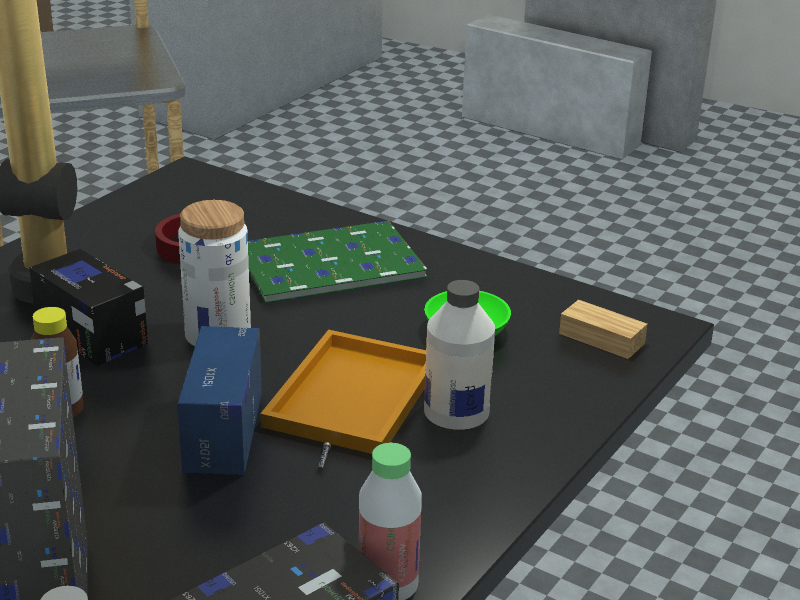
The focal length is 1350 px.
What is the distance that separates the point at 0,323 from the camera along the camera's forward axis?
4.779 feet

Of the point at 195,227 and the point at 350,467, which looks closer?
the point at 350,467

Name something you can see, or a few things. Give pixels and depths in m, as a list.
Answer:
- box (220,401): 1.201 m
- jar (214,267): 1.360 m

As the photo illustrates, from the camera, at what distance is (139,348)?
1420mm

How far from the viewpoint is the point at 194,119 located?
3.650 meters

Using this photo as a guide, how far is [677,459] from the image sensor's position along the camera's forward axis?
96.14 inches

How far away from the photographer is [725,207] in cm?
335.7

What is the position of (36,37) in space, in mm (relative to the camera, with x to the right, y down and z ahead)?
(-366, -265, 1363)

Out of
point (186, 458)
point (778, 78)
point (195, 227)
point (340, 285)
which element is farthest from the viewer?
point (778, 78)

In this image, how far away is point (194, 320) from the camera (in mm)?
1398

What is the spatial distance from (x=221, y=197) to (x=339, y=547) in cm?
77.5

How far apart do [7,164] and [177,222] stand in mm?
250

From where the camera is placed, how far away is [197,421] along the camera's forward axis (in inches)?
47.51

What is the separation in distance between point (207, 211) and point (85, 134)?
2406 millimetres

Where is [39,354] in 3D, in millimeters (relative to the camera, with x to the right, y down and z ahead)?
(-274, 41, 1026)

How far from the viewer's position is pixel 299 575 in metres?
1.031

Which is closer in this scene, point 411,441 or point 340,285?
point 411,441

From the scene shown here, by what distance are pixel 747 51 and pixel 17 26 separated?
2919mm
